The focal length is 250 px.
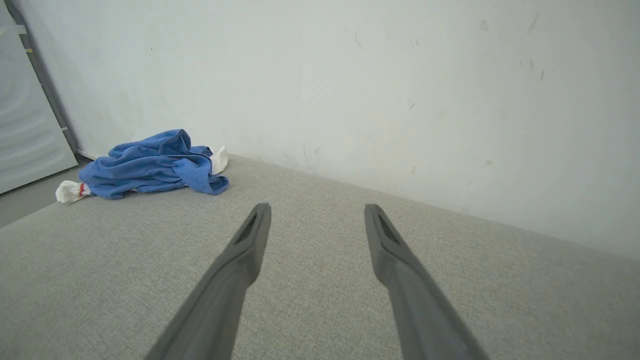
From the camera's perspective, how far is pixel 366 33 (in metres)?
0.440

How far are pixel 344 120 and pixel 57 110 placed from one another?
63.20 inches

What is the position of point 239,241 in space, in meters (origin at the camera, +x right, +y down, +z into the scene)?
(-0.027, 0.023, 0.087)

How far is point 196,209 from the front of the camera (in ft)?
1.126

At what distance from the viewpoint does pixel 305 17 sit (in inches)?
18.84

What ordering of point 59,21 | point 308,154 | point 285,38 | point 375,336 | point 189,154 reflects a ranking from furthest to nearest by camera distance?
point 59,21 → point 308,154 → point 285,38 → point 189,154 → point 375,336

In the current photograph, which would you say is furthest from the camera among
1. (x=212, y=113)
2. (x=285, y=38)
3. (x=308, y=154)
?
(x=212, y=113)

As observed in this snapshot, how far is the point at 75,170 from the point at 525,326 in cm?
188.2

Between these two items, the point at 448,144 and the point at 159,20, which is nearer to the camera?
the point at 448,144

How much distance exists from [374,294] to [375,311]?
1.7 centimetres

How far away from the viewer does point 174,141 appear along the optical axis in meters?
0.391

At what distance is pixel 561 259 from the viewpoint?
0.905 feet

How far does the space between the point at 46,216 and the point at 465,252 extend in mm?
580

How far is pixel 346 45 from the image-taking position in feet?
1.528

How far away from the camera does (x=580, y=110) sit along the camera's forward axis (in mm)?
344

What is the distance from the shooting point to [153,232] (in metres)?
0.299

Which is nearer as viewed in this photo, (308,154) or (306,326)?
(306,326)

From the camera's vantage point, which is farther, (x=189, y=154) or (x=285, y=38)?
(x=285, y=38)

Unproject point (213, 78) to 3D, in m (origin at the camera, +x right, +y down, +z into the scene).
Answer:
(-0.278, -0.268, 0.664)

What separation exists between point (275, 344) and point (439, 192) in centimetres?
43.4

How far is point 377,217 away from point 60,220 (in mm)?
457

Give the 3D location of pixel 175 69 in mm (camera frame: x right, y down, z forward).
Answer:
(-414, -319, 719)

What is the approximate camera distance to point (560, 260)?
0.899 feet
